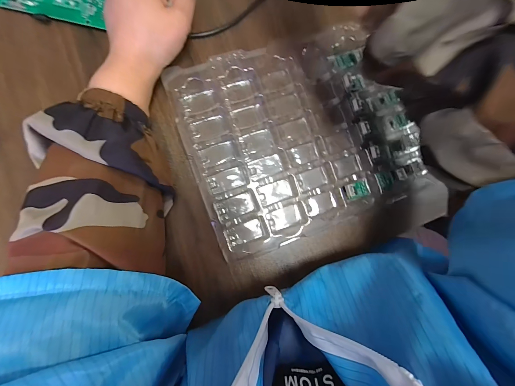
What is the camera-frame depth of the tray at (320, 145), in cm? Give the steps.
Edge pixels: (195, 181), (411, 123)
Physical size parallel to the image plane ≈ 25.1 cm
Size in the image = √((411 − 195)² + (181 − 123)²) = 224 px
Focal length ≈ 230 px
Distance from the camera = focal length × physical size / size in the image = 230 × 25.1 / 224 = 25.8 cm
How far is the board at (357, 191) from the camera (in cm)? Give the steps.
Edge pixels: (345, 194), (368, 186)
Physical size parallel to the image plane ≈ 2.7 cm
Size in the image = √((368 − 345)² + (194 − 186)²) = 24 px
Distance from the camera = focal length × physical size / size in the image = 230 × 2.7 / 24 = 25.9 cm
